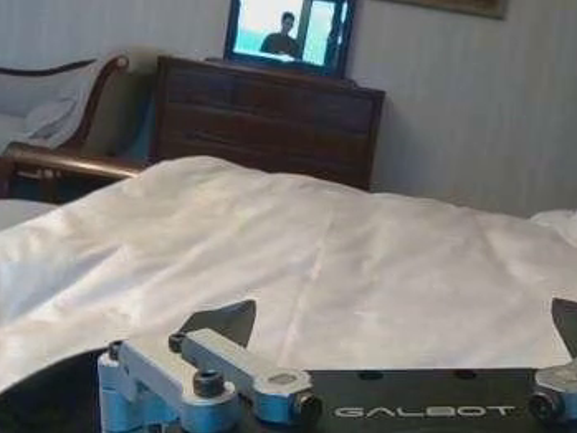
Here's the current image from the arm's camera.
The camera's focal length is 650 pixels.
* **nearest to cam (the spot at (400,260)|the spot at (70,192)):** spot at (400,260)
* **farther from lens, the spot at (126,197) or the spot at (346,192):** spot at (346,192)
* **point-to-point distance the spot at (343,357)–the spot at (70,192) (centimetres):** 301
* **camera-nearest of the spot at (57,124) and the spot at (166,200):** spot at (166,200)
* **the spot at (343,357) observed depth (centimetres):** 77
